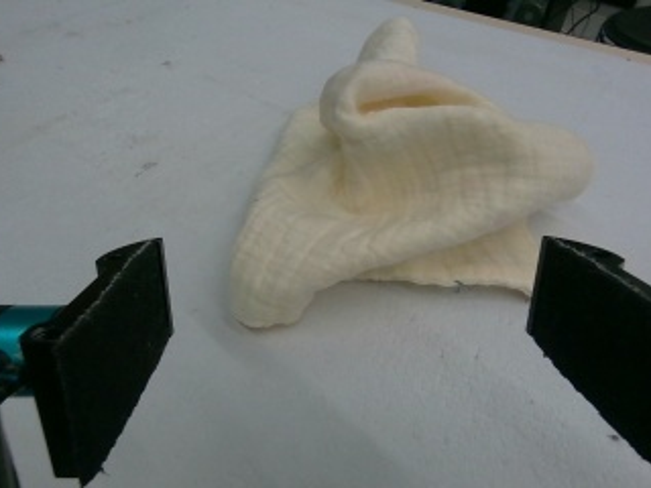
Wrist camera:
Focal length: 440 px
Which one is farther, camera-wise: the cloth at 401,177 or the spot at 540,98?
the spot at 540,98

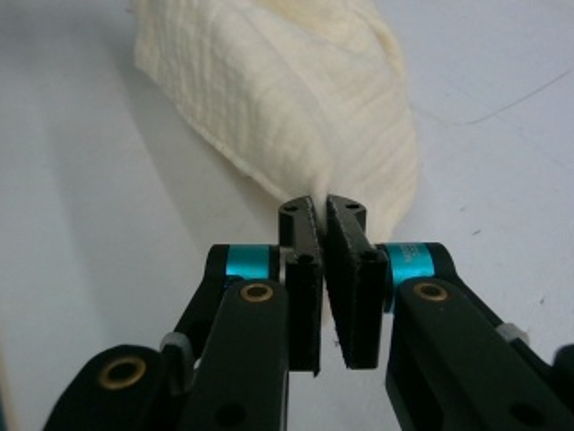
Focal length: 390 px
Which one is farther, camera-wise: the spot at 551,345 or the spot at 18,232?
the spot at 18,232

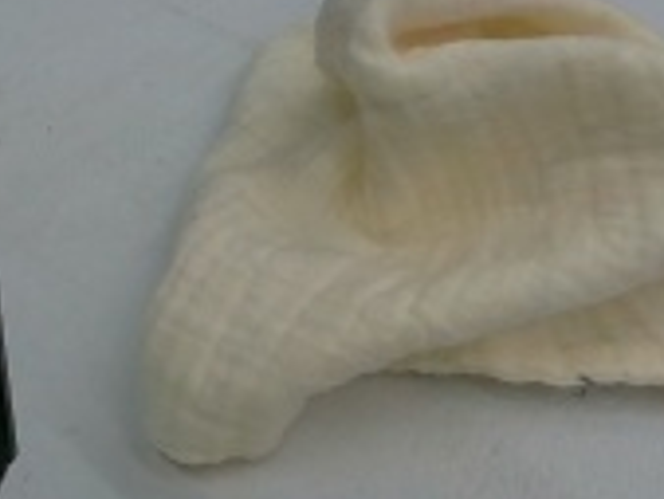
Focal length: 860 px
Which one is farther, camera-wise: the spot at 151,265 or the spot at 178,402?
the spot at 151,265

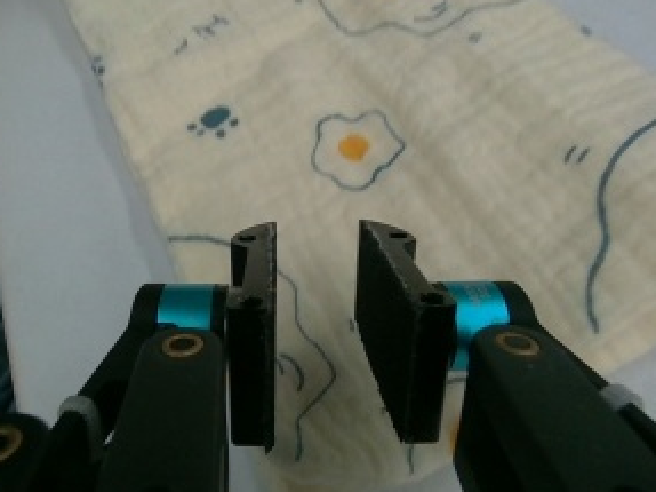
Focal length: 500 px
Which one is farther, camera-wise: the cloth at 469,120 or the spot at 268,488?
the cloth at 469,120

